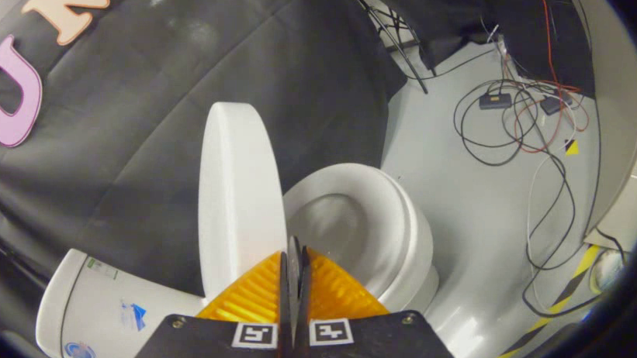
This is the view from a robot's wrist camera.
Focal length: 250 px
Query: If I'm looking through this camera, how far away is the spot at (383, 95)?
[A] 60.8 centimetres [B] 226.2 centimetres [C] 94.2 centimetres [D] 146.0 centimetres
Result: C
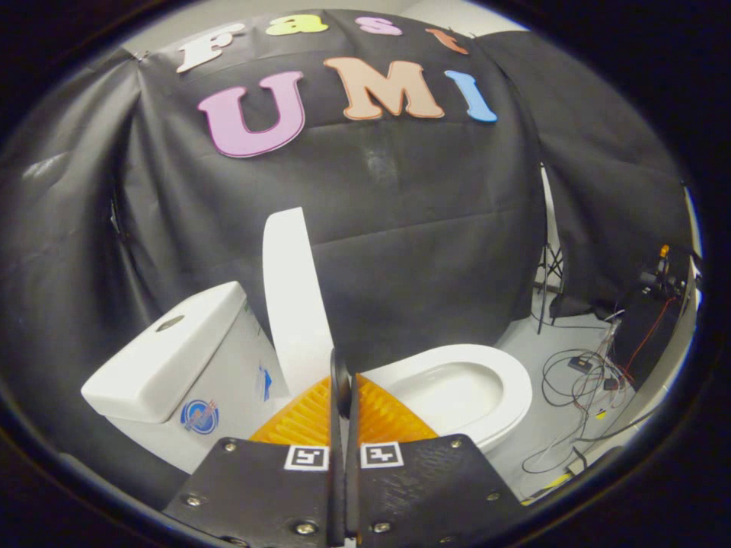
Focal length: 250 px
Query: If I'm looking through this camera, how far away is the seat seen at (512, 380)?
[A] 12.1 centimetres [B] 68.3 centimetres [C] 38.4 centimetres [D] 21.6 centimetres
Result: C
